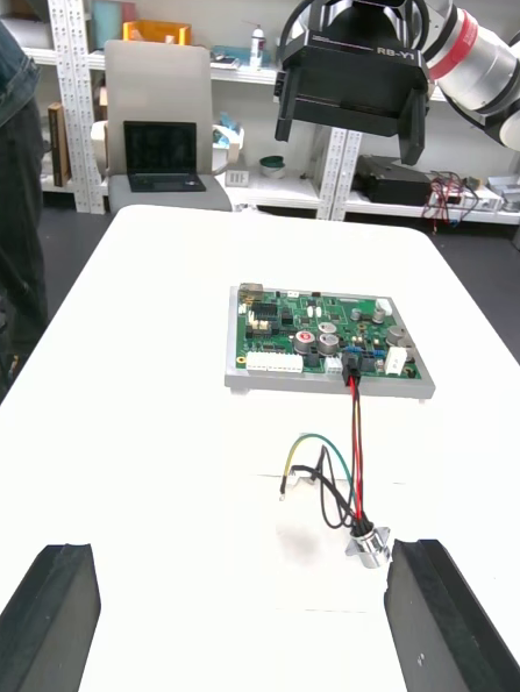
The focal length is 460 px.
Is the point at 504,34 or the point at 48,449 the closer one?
the point at 48,449

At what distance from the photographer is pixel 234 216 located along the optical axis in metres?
1.11

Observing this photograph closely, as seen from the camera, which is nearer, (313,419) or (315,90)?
(315,90)

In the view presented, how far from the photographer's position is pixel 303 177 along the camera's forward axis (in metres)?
2.98

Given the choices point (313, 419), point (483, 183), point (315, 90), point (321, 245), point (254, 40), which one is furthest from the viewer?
point (483, 183)

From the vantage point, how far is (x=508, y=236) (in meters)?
2.93

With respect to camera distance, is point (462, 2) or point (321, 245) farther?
point (462, 2)

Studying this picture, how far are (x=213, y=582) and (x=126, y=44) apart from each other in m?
1.96

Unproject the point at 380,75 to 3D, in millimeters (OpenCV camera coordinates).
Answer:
(94, -211, 355)

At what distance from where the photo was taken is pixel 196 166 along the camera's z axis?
197.9cm

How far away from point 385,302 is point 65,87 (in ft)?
7.89

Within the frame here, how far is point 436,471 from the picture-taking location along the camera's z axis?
1.763ft

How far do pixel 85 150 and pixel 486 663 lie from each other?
2782mm

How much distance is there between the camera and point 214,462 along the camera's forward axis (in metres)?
0.52

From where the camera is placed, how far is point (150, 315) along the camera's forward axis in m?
0.74

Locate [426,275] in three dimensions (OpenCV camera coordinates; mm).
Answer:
(344, -147, 949)

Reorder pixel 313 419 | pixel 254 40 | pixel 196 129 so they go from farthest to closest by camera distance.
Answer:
pixel 254 40, pixel 196 129, pixel 313 419

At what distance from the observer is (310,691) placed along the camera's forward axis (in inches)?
13.85

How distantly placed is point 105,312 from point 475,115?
58.4 centimetres

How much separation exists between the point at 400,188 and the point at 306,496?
8.370 feet

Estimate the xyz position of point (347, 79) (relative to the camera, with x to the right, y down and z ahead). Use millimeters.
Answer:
(69, -212, 362)

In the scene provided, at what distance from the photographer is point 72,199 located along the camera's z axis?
2.73 metres

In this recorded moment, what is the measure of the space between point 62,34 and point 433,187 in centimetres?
209.6
